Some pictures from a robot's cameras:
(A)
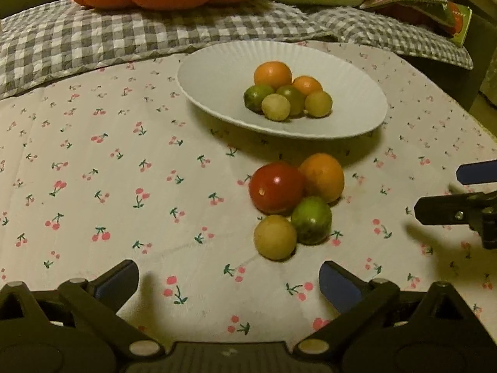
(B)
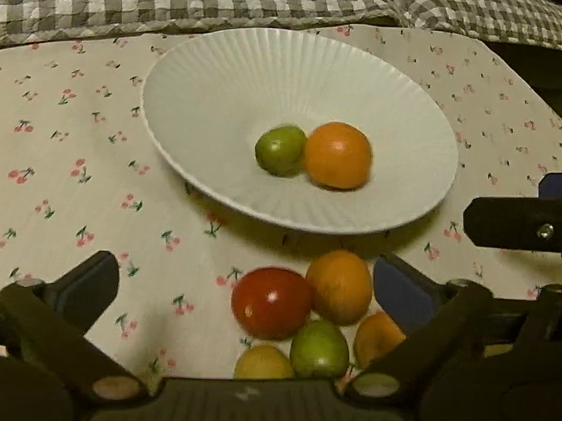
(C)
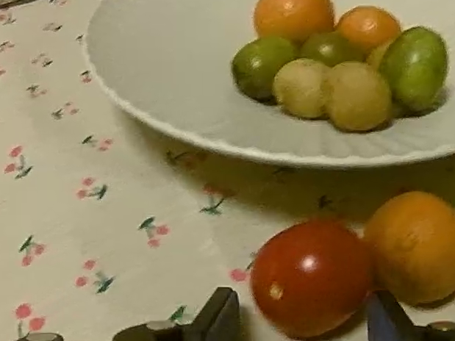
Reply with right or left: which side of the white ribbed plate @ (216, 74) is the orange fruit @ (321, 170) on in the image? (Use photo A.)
right
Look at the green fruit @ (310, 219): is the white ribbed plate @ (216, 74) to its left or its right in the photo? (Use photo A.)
left
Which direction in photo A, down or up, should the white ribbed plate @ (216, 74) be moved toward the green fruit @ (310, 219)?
down
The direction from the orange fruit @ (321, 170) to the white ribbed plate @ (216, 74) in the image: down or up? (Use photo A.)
up
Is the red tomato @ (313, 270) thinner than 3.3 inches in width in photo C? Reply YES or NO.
YES.
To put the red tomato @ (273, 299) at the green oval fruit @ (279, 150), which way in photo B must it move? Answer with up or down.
up
